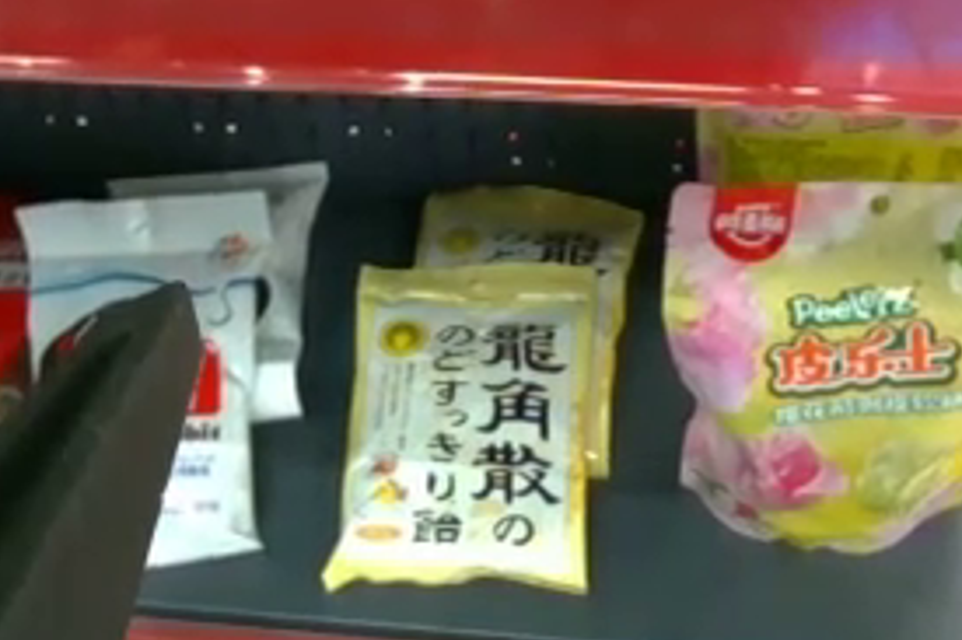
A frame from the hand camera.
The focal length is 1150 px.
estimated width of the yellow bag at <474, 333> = 4.9 in.
